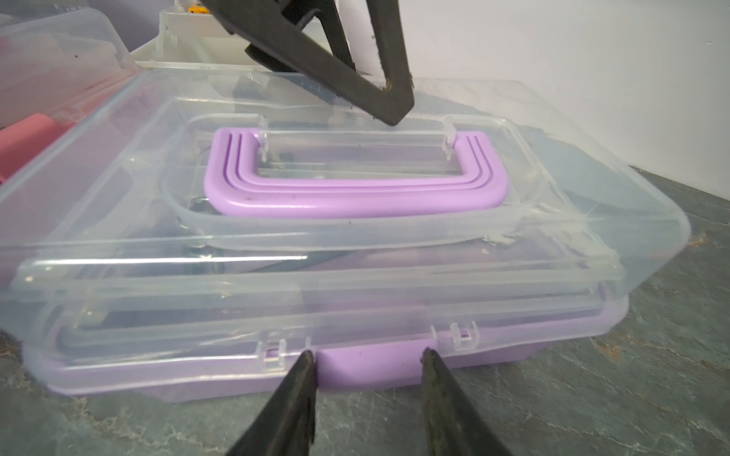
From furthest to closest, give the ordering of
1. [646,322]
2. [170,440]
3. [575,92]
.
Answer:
1. [575,92]
2. [646,322]
3. [170,440]

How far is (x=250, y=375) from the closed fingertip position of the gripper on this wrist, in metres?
0.044

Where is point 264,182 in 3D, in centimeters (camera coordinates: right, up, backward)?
(-4.0, 1.5, -10.0)

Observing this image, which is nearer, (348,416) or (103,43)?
(348,416)

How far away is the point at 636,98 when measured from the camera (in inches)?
13.20

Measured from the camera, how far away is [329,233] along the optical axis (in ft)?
0.326

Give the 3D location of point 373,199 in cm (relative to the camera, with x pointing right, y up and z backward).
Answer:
(0.3, 0.9, -10.2)

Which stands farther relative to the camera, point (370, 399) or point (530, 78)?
point (530, 78)

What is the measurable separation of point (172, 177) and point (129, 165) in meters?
0.017

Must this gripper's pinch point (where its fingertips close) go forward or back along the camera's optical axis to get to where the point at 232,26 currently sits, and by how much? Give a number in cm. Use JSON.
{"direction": "back", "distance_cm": 3.0}

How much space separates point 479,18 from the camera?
39.8 cm

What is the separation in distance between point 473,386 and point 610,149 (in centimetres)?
40.5

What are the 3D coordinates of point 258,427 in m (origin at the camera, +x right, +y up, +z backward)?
(-0.026, -0.047, -0.063)

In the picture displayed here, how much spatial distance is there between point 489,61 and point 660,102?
0.727 feet

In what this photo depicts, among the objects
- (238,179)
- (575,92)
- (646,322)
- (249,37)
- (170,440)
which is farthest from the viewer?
(575,92)

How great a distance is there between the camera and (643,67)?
0.319 metres

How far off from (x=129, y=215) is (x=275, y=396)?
0.088 metres

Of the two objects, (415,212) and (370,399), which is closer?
(415,212)

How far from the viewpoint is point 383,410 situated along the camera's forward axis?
0.521 feet

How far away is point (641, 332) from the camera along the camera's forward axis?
0.204 meters

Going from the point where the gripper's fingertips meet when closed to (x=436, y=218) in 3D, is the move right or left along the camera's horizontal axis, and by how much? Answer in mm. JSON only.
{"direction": "right", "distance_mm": 29}

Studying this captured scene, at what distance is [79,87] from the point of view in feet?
0.733

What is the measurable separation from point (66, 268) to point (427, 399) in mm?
126

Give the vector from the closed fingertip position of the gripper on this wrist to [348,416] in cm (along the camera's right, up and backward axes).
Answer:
(-1.1, -5.9, -6.1)

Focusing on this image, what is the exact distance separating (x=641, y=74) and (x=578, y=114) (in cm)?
7.0

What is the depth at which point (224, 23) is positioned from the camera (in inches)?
2.51

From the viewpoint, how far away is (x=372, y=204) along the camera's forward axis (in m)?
0.102
